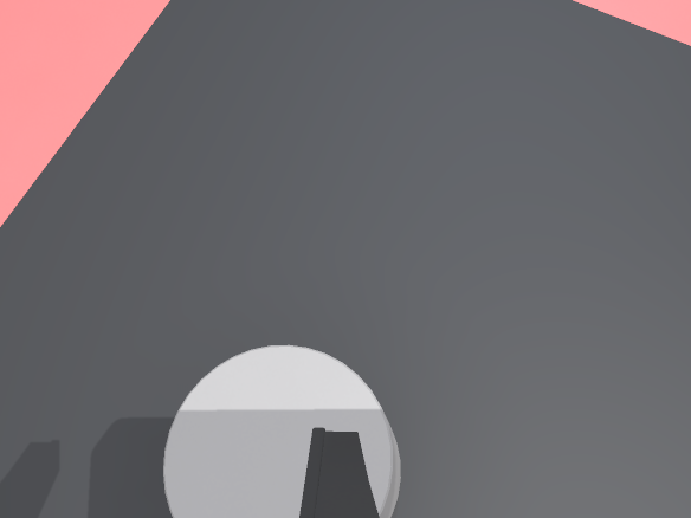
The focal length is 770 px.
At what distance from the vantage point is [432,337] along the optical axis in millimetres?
223

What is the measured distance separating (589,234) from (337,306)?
78 millimetres

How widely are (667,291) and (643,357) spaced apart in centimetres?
2.1

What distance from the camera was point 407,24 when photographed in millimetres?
260

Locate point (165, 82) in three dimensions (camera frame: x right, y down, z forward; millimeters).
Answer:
(-61, -60, 264)

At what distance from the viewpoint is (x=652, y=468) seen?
0.204 metres

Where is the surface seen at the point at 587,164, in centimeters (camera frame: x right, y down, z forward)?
(7.4, -2.9, 23.5)

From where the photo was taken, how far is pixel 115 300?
0.238m

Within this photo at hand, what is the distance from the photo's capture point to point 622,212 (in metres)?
0.229

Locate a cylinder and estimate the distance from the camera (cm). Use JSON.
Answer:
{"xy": [265, 444], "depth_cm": 18.2}

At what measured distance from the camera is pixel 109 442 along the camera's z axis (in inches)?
8.80

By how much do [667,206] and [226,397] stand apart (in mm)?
140

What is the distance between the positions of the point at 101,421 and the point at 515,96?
161mm

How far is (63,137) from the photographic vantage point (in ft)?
0.857

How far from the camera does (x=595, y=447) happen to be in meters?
0.207
